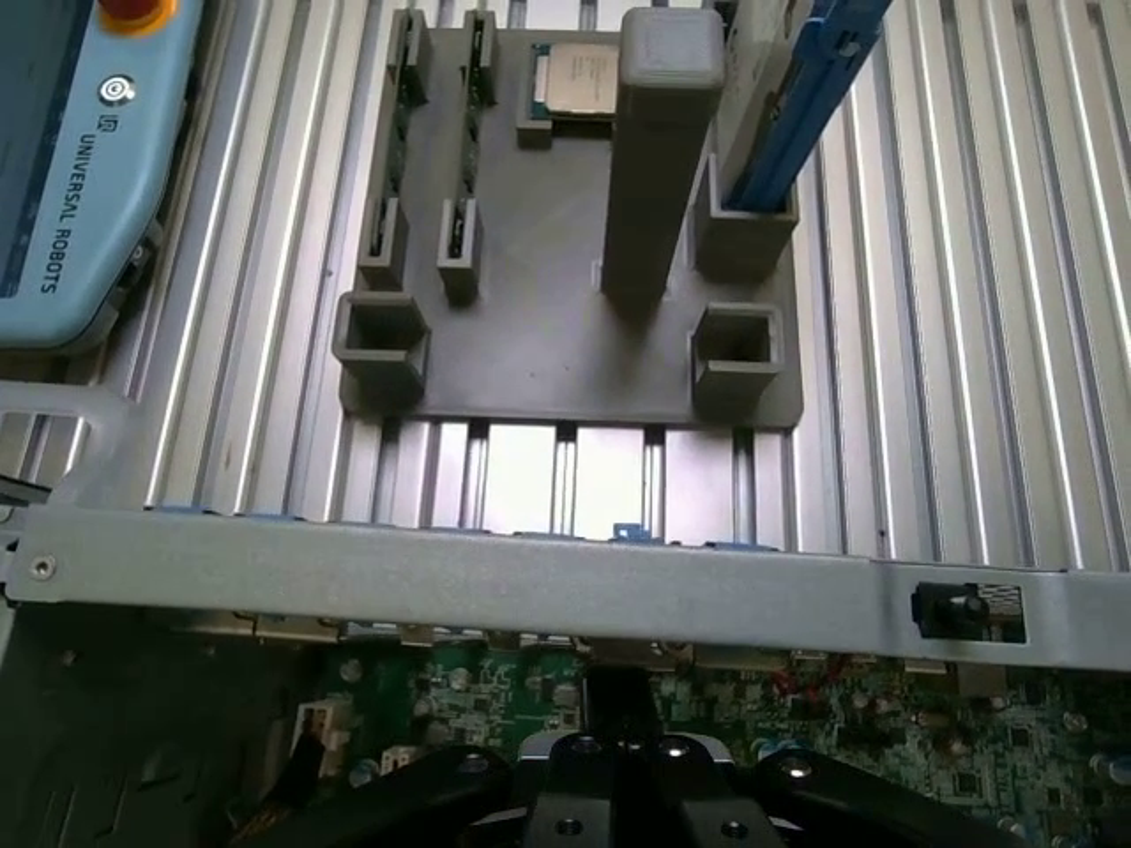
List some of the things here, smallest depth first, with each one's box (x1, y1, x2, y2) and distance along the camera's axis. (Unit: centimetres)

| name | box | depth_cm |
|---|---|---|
| blue plastic tool | [728, 0, 891, 212] | 21.4 |
| green circuit board | [320, 643, 1131, 848] | 25.2 |
| computer processor chip | [544, 42, 619, 118] | 34.3 |

